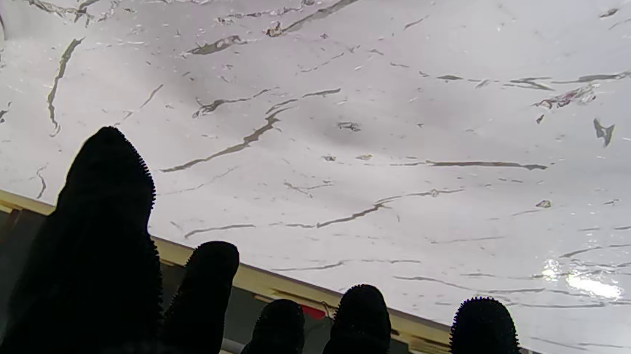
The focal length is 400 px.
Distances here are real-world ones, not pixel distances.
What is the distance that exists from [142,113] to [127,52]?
0.046 meters

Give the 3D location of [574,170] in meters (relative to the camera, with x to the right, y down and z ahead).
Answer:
(0.094, -0.002, 0.166)

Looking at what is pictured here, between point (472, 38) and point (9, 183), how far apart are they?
0.481 meters

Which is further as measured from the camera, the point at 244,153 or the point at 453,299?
the point at 453,299

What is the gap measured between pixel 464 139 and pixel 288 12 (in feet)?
0.270

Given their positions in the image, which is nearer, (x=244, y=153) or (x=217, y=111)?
(x=217, y=111)

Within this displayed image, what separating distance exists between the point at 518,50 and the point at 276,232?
0.706 feet

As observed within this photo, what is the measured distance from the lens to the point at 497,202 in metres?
0.197

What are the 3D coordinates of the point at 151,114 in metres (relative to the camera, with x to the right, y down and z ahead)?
(-0.088, -0.034, 0.204)

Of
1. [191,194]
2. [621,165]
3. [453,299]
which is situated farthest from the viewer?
[453,299]

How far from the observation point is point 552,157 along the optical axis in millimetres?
163

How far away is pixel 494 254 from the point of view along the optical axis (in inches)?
9.49

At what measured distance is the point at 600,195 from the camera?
0.577ft

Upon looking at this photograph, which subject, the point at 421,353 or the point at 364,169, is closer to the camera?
the point at 364,169

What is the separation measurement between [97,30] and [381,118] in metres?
0.123

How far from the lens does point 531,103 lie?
143 mm

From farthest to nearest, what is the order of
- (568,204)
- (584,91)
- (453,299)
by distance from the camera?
(453,299) > (568,204) > (584,91)

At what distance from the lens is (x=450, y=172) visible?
0.186 meters

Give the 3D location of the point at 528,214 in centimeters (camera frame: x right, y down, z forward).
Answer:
(9.4, 1.7, 19.8)

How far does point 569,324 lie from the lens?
0.309 metres

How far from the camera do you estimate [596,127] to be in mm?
146

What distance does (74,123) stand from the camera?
235 mm

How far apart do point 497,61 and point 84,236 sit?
12.4cm
